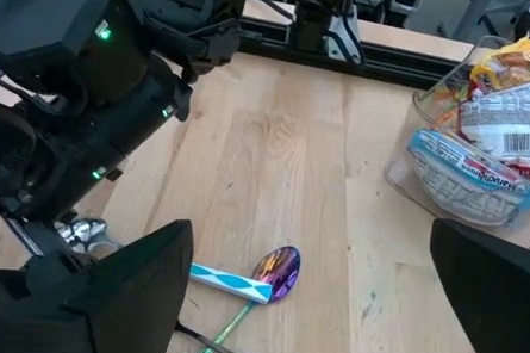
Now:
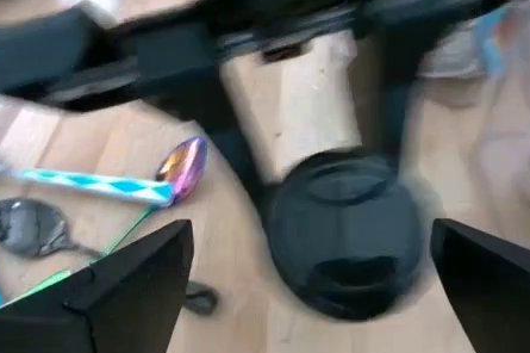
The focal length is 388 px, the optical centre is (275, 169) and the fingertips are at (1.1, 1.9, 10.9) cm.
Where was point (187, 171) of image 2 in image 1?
[281, 273]
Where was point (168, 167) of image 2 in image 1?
[264, 268]
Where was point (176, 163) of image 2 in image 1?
[272, 266]
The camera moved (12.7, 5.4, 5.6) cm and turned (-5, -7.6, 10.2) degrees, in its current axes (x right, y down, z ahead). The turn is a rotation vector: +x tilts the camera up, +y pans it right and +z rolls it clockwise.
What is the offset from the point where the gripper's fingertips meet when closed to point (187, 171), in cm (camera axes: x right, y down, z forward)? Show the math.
In image 1: (281, 273)
Lens distortion: small
Corrected for the turn = (281, 273) rotated by (5, 7.6, -10.2) degrees = (347, 232)
Parallax in x = 347 - 187 = 160 px
Pixels from centre = 347 - 275 = 72 px
Depth = (focal length * move right - pixels from centre * move ahead) / parallax = (388 * 12.7 - 72 * 5.6) / 160 = (4927.6 - 403.2) / 160 = 4524.4 / 160 = 28.3 cm
Right of the camera = (x - centre x) * depth / focal length = (187 - 275) * 28.3 / 388 = -6.4 cm
Down from the camera = (y - centre y) * depth / focal length = (171 - 169) * 28.3 / 388 = 0.1 cm
Offset = (right, down, depth) - fingertips = (-6.4, 0.1, 28.3) - (1.1, 1.9, 10.9) = (-7.5, -1.8, 17.4) cm
If I closed now, would that point be between the fingertips? no
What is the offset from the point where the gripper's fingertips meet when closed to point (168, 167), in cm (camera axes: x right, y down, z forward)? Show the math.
In image 1: (264, 268)
Lens distortion: small
Corrected for the turn = (264, 268) rotated by (5, 7.6, -10.2) degrees = (330, 229)
Parallax in x = 330 - 168 = 162 px
Pixels from centre = 330 - 275 = 55 px
Depth = (focal length * move right - pixels from centre * move ahead) / parallax = (388 * 12.7 - 55 * 5.6) / 162 = (4927.6 - 308) / 162 = 4619.6 / 162 = 28.5 cm
Right of the camera = (x - centre x) * depth / focal length = (168 - 275) * 28.5 / 388 = -7.9 cm
Down from the camera = (y - centre y) * depth / focal length = (167 - 169) * 28.5 / 388 = -0.1 cm
Offset = (right, down, depth) - fingertips = (-7.9, -0.1, 28.5) - (1.1, 1.9, 10.9) = (-9.0, -2.0, 17.6) cm
If I closed now, would that point be between the fingertips? no
